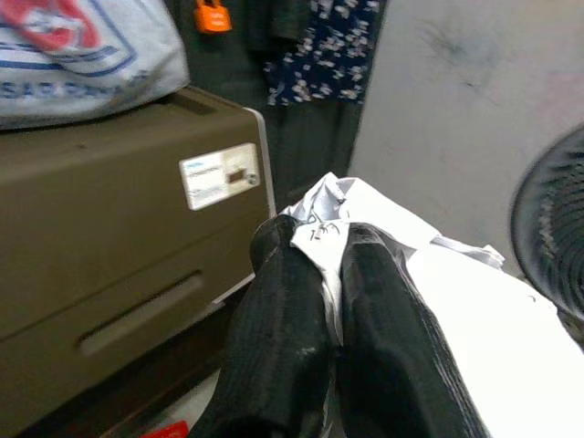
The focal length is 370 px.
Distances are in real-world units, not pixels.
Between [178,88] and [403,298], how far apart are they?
46.8 cm

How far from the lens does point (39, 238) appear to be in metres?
0.276

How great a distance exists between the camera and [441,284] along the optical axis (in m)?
0.089

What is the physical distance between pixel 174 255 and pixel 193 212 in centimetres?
4.7

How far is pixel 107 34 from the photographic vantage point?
36.1 centimetres

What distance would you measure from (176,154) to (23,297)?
0.542 ft

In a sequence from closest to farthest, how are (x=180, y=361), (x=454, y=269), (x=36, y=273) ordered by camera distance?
1. (x=454, y=269)
2. (x=36, y=273)
3. (x=180, y=361)

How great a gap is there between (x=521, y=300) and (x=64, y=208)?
11.88 inches

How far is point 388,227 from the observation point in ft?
0.315

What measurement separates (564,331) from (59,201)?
0.310 meters

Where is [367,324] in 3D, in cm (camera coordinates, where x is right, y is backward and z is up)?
(1.2, -6.0, -1.7)

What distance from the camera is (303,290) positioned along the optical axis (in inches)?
2.47

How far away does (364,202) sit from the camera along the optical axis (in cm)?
9.8

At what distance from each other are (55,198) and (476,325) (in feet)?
0.973

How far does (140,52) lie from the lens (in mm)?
394

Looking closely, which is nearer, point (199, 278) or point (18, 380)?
point (18, 380)

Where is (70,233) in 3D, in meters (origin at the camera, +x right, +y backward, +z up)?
(-0.172, -0.291, -0.013)

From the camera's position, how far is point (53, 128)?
0.374m

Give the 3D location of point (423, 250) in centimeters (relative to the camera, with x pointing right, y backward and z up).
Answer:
(3.4, -9.6, -0.9)

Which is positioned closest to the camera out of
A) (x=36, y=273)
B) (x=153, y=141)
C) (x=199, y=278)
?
(x=36, y=273)

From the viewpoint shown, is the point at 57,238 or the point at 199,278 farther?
the point at 199,278

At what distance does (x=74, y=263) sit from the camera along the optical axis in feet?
0.975

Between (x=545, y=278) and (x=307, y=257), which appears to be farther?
(x=545, y=278)
